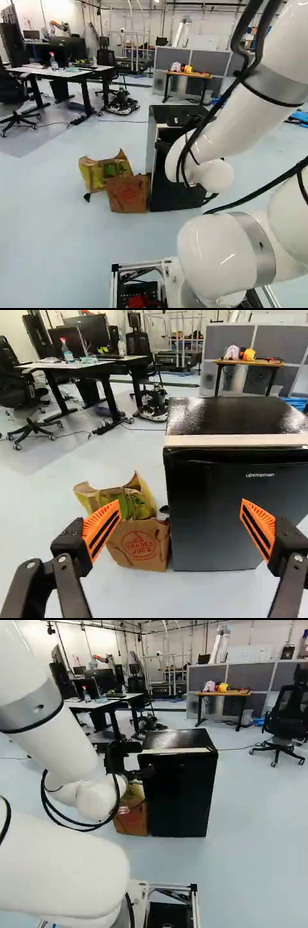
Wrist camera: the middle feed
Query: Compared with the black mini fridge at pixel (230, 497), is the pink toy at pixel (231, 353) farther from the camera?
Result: yes
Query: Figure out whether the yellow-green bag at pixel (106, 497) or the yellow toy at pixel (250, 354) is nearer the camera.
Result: the yellow-green bag
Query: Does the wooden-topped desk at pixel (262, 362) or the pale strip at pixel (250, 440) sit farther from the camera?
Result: the wooden-topped desk
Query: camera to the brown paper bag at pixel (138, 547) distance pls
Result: approx. 30.8 in
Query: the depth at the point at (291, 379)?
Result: approx. 88.9 in
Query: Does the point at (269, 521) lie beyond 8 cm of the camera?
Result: yes
